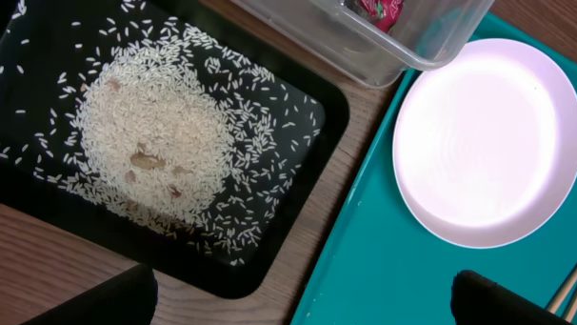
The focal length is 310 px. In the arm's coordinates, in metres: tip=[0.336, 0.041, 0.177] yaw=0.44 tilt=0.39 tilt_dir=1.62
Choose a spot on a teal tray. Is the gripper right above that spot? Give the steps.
Teal tray: pixel (375, 299)
Where the gripper would land: (273, 190)
Gap right in the image ~ 0.099 m
Gap up in the image ~ -0.109 m
Image right, in the arm's axes = (cos(yaw), sin(yaw)) = (cos(0.44), sin(0.44)) = (0.905, 0.426)
Image up, in the arm's axes = (-sin(yaw), cos(yaw)) = (-0.426, 0.905)
Move = gap right * image right + gap up * image up = 0.099 * (0.905, 0.426) + (-0.109) * (-0.426, 0.905) = (0.136, -0.056) m
Goal = tip + move = (0.336, 0.041) + (0.136, -0.056) = (0.472, -0.015) m
Length of the move = sqrt(0.136**2 + (-0.056)**2) = 0.147 m
Lined up (within 0.02 m)? 0.147 >= 0.02, so no
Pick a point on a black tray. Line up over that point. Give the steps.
Black tray: pixel (32, 195)
Where the gripper would land: (273, 190)
Gap right in the image ~ -0.189 m
Gap up in the image ~ 0.000 m
Image right, in the arm's axes = (cos(yaw), sin(yaw)) = (cos(0.44), sin(0.44)) = (0.905, 0.426)
Image up, in the arm's axes = (-sin(yaw), cos(yaw)) = (-0.426, 0.905)
Move = gap right * image right + gap up * image up = -0.189 * (0.905, 0.426) + 0.000 * (-0.426, 0.905) = (-0.171, -0.081) m
Goal = tip + move = (0.336, 0.041) + (-0.171, -0.081) = (0.165, -0.040) m
Length of the move = sqrt((-0.171)**2 + (-0.081)**2) = 0.189 m
Already lined up (within 0.02 m)? 0.189 >= 0.02, so no
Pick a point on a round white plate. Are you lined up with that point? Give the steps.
Round white plate: pixel (489, 132)
Where the gripper would land: (273, 190)
Gap right in the image ~ 0.204 m
Gap up in the image ~ 0.053 m
Image right, in the arm's axes = (cos(yaw), sin(yaw)) = (cos(0.44), sin(0.44)) = (0.905, 0.426)
Image up, in the arm's axes = (-sin(yaw), cos(yaw)) = (-0.426, 0.905)
Move = gap right * image right + gap up * image up = 0.204 * (0.905, 0.426) + 0.053 * (-0.426, 0.905) = (0.162, 0.135) m
Goal = tip + move = (0.336, 0.041) + (0.162, 0.135) = (0.498, 0.176) m
Length of the move = sqrt(0.162**2 + 0.135**2) = 0.211 m
Lined up (within 0.02 m)? 0.211 >= 0.02, so no
